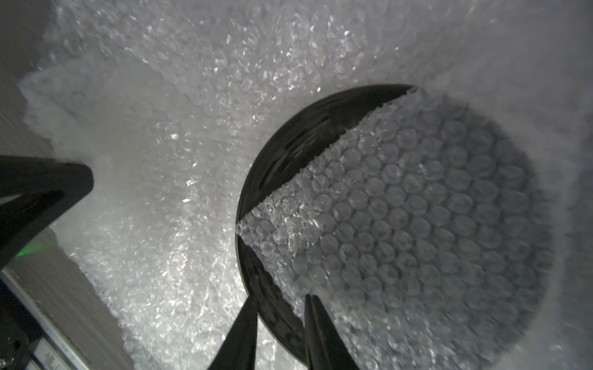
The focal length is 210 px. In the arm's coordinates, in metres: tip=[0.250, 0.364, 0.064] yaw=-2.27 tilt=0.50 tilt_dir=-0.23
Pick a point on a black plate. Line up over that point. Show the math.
Black plate: pixel (289, 154)
Spot straight below the gripper: (297, 288)
Error right in the image ≈ -0.008 m
Error up in the image ≈ 0.067 m
Image right, in the arm's axes = (cos(yaw), sin(yaw)) = (cos(-2.27), sin(-2.27)) = (-0.644, -0.765)
Image up, in the arm's axes = (-sin(yaw), cos(yaw)) = (0.765, -0.644)
Move = error right × image right + error up × image up = -0.008 × (-0.644, -0.765) + 0.067 × (0.765, -0.644) = (0.056, -0.037) m
New position = tip + move = (0.250, 0.364) + (0.056, -0.037) = (0.306, 0.327) m
Distance to move = √(0.056² + (-0.037)²) = 0.067 m
Already lined up (within 0.02 m)? 0.067 ≥ 0.02, so no
